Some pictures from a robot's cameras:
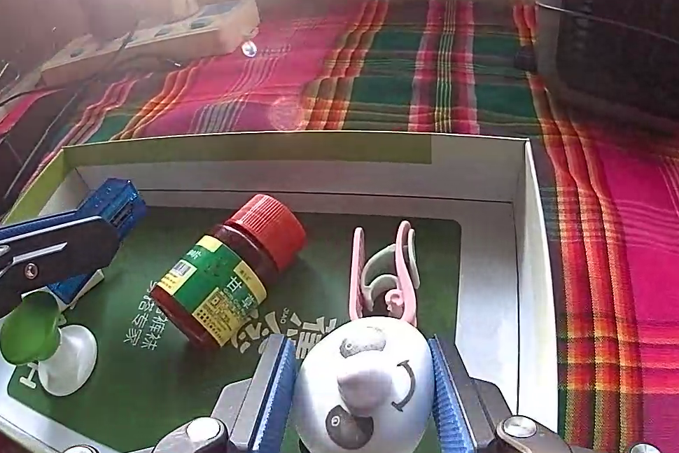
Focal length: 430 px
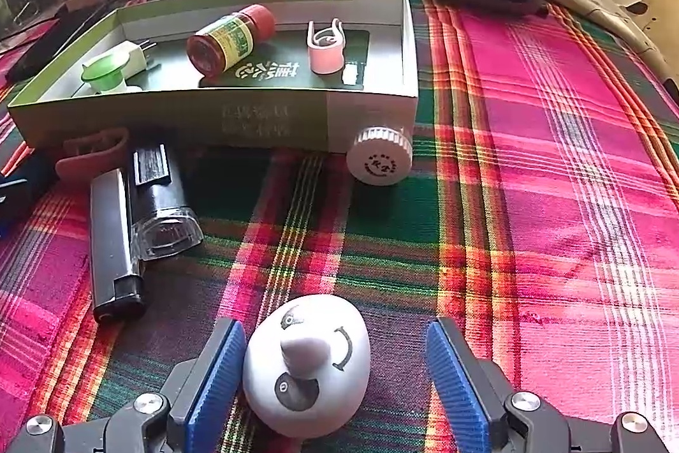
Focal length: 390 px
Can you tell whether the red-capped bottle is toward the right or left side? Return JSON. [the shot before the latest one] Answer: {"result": "left"}
